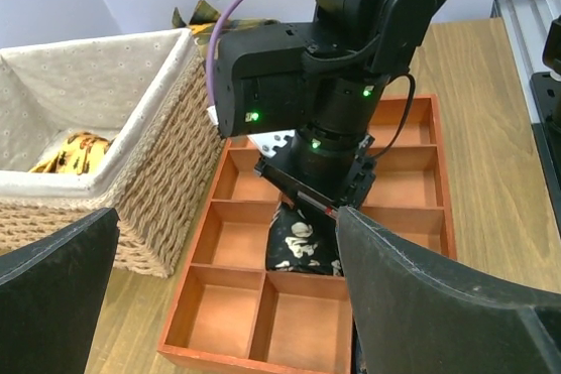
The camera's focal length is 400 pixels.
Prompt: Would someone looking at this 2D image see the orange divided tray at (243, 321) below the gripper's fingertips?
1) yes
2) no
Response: 1) yes

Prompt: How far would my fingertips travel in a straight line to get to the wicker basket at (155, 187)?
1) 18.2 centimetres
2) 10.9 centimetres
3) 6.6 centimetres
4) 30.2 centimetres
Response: 4) 30.2 centimetres

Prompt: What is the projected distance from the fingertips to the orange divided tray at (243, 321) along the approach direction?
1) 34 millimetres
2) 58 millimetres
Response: 2) 58 millimetres

